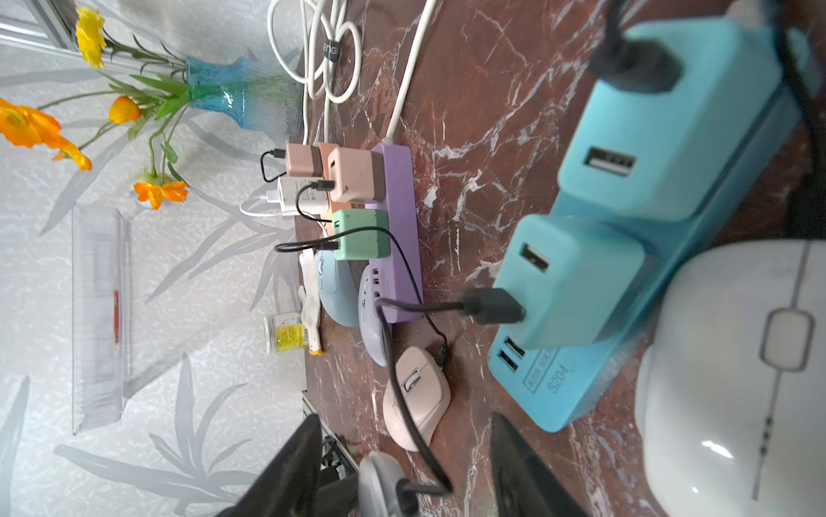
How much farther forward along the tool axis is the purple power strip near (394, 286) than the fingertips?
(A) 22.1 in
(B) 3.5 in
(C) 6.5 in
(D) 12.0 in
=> C
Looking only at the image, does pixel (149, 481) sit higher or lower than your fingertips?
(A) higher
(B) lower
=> B
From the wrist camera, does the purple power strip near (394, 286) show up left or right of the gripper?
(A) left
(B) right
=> A
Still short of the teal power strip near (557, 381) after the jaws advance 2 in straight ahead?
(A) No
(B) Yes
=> A
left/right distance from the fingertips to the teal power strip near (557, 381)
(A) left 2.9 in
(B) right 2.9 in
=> B
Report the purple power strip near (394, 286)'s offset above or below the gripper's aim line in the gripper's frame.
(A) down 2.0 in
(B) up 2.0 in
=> A
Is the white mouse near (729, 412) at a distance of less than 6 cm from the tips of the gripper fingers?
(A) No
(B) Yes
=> A
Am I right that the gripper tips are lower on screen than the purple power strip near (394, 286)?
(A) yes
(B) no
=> A
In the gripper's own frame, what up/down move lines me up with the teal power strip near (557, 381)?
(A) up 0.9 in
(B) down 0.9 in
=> B
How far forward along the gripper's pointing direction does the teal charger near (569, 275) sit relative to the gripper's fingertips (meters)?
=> 0.017 m
